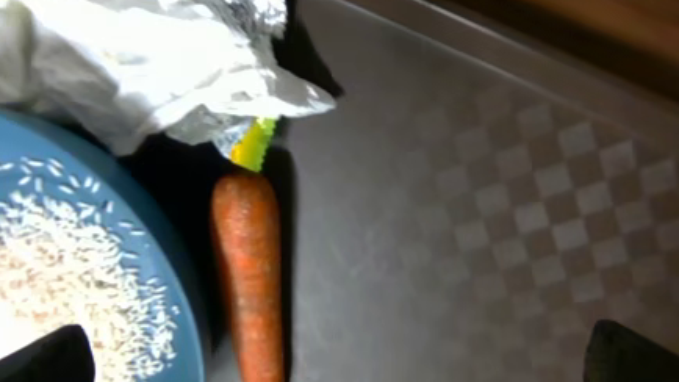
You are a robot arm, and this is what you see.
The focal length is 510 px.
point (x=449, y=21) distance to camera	0.190 meters
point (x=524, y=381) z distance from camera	0.234 meters
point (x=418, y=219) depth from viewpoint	0.217 meters
